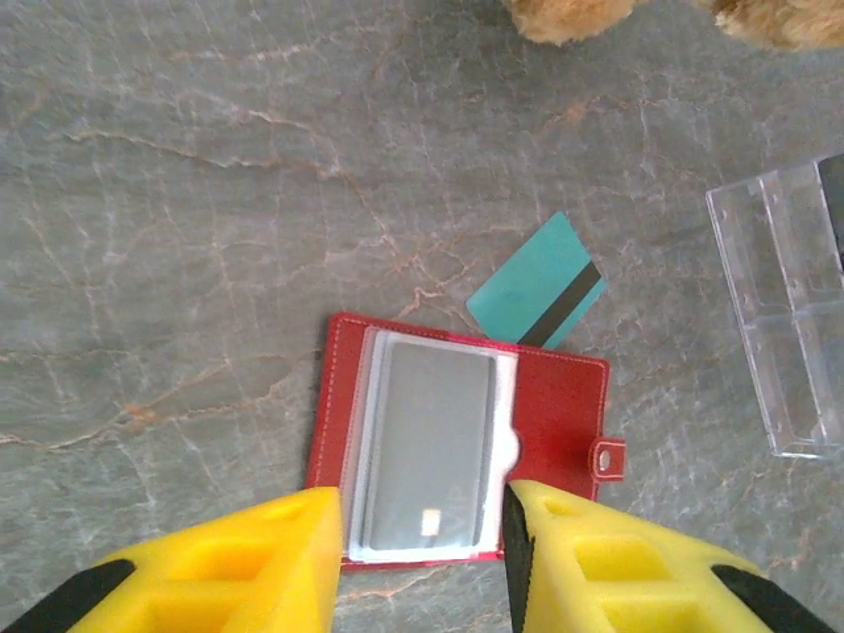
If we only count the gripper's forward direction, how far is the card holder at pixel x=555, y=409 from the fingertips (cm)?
Still 15 cm.

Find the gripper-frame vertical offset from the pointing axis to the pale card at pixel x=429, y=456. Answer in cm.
In gripper coordinates, the vertical correction needed to align with the pale card at pixel x=429, y=456 is 8 cm down.

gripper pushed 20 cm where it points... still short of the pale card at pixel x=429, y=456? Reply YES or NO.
NO

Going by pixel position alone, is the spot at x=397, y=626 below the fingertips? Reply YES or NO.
YES.

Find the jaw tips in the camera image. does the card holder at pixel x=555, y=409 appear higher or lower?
In the camera image, the card holder at pixel x=555, y=409 appears higher than the jaw tips.

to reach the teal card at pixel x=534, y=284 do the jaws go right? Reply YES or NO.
YES

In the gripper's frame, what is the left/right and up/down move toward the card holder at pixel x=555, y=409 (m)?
Shift 0.07 m right and 0.09 m down.

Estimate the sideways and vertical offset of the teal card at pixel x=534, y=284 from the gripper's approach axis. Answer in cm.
Move the gripper 6 cm right and 3 cm down.

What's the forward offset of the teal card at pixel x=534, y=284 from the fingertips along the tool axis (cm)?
19 cm more.

